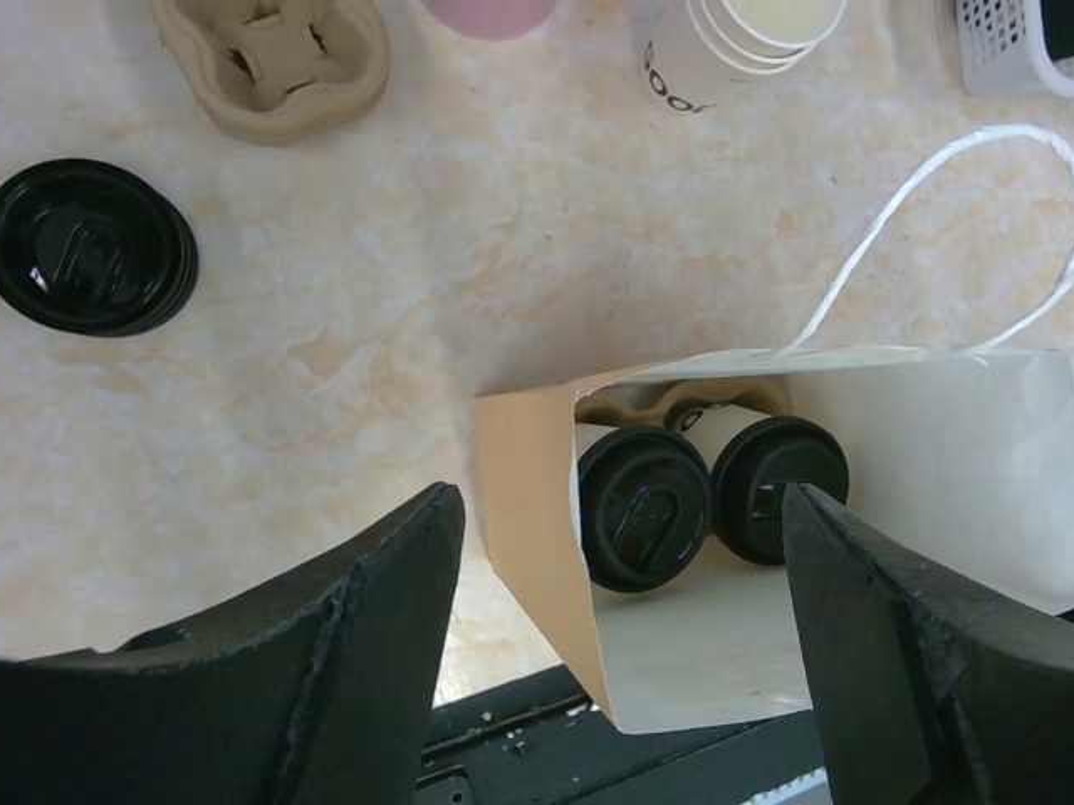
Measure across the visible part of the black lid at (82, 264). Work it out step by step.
Actual size ~ 8.9 cm
Edge pixels: (61, 330), (115, 167)
Size in pixels = sqrt((115 - 61)**2 + (330 - 167)**2) = 172 px
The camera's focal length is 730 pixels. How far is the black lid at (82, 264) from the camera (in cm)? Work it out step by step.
Depth = focal length * actual size / size in pixels = 730 * 8.9 / 172 = 37.8 cm
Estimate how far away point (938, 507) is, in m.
0.376
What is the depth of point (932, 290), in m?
0.613
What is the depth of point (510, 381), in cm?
49.7
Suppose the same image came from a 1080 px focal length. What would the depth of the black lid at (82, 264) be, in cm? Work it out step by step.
Depth = focal length * actual size / size in pixels = 1080 * 8.9 / 172 = 55.9 cm
